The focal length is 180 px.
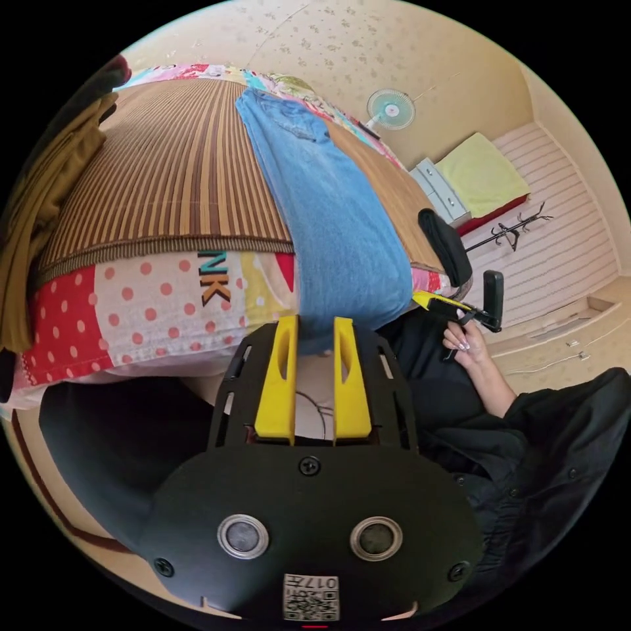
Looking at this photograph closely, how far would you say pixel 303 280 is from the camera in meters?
0.21

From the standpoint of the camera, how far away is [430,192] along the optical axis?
1794mm

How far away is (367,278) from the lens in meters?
0.28

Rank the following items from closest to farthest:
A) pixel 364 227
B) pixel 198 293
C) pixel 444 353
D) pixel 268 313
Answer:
pixel 198 293 → pixel 268 313 → pixel 364 227 → pixel 444 353

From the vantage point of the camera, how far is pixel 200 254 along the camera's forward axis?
14.6 centimetres

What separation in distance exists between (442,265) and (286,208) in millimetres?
812

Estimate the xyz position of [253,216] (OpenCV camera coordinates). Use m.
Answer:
(-0.076, -0.124, 0.188)

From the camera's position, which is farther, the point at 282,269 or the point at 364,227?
the point at 364,227

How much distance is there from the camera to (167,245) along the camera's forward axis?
12.3cm

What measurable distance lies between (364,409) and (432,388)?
47.6 centimetres

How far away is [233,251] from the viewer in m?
0.17

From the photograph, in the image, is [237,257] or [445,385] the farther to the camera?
[445,385]

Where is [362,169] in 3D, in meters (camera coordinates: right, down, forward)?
(0.158, -0.546, 0.517)

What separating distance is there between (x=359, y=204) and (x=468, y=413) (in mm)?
535

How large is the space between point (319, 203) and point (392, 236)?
0.21m

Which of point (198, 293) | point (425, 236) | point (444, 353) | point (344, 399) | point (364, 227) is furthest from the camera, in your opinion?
point (425, 236)

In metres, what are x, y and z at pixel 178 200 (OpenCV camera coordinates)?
(-0.146, -0.127, 0.133)

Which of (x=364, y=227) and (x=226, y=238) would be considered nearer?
(x=226, y=238)

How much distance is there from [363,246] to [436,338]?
412 millimetres

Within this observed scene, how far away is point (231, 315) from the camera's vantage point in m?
0.17

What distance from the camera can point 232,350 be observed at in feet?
0.65

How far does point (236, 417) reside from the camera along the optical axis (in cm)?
6.4

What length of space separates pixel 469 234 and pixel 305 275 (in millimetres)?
3027
